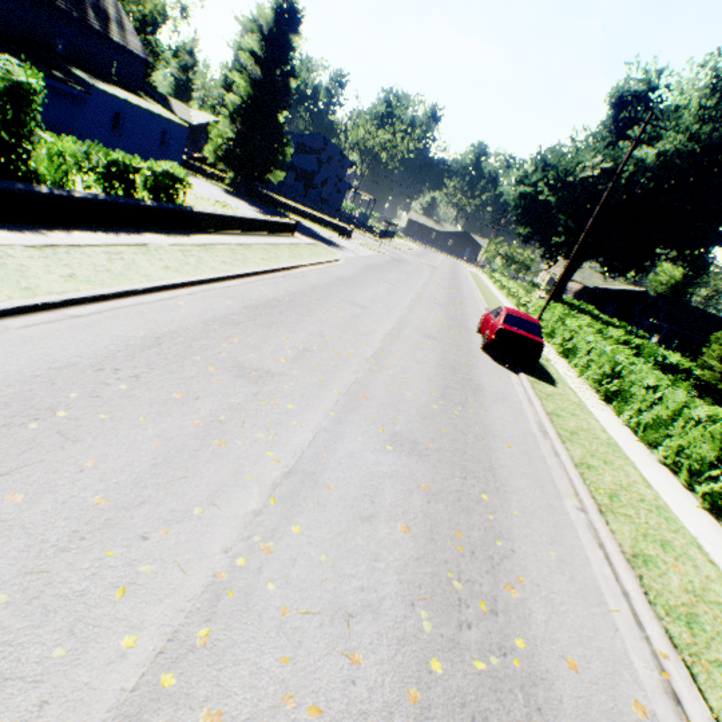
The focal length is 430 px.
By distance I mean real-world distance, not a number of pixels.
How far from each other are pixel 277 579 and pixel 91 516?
5.25 ft

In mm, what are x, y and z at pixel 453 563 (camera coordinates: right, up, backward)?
(998, -2178, -4638)

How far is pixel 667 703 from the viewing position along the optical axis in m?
4.05

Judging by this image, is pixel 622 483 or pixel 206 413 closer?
pixel 206 413

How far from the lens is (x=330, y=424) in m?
6.35

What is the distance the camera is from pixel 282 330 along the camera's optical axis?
30.4ft

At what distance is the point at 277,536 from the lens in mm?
4022

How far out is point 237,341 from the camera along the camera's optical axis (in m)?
7.81

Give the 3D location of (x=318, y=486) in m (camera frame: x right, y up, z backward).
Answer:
(-0.49, -1.44, -4.94)

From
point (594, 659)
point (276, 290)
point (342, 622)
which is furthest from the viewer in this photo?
point (276, 290)

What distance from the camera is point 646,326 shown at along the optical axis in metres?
62.7

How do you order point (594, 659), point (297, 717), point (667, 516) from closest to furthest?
point (297, 717) < point (594, 659) < point (667, 516)

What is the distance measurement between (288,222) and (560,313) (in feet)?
51.7

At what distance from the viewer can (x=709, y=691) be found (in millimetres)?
4228

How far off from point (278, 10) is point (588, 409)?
36.1 meters

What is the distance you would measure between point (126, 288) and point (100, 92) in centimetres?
2652

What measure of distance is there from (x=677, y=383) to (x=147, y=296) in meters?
14.4

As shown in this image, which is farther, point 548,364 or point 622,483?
point 548,364

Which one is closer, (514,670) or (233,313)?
(514,670)

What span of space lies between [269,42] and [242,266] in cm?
3004

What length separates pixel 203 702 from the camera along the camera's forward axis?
2.62m

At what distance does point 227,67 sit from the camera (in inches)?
2731

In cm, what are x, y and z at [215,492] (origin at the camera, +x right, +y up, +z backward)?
(-144, -130, -423)
